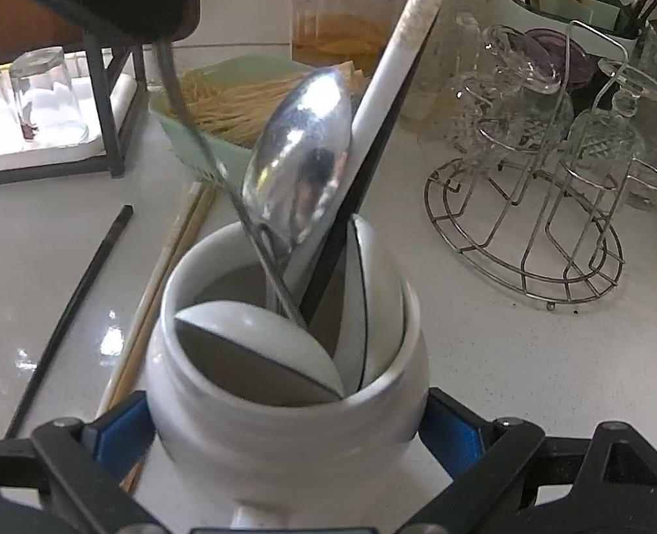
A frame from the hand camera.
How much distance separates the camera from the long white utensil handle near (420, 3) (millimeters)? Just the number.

99

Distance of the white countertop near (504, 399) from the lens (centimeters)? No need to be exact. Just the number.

25

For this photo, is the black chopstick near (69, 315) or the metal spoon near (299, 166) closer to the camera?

metal spoon

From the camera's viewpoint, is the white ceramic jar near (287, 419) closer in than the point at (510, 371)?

Yes.

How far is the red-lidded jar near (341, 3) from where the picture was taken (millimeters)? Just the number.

355

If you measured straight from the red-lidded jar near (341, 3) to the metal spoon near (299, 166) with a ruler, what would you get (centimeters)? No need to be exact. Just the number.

31

